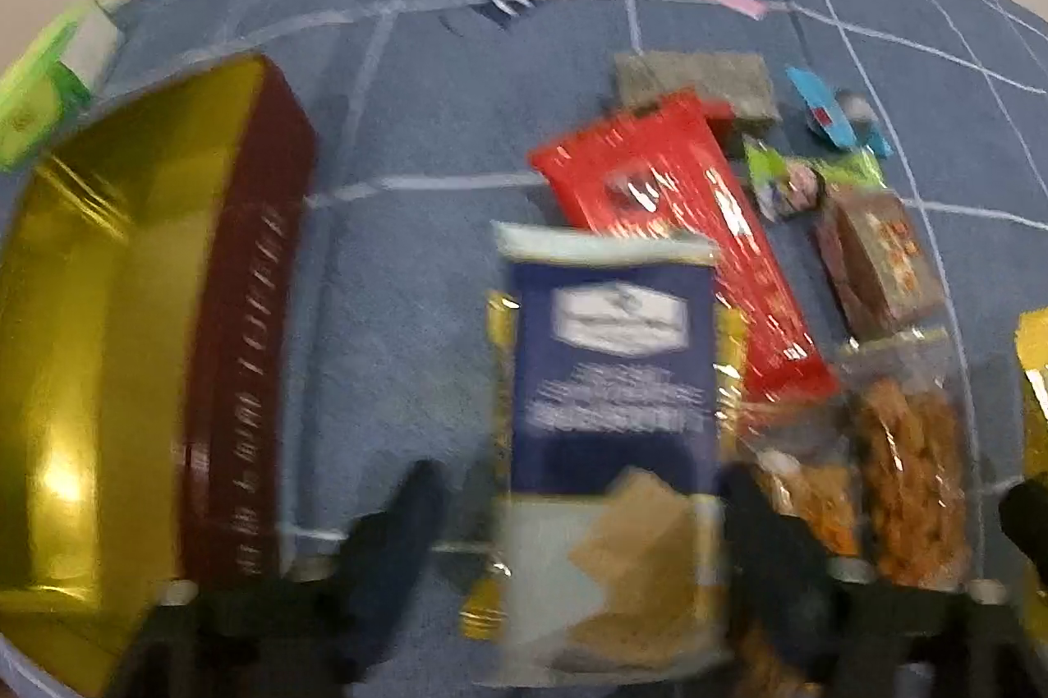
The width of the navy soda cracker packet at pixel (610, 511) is 4.8cm.
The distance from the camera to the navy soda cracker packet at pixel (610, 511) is 10.9cm.
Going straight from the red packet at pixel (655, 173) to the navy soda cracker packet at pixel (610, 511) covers 9.9cm.
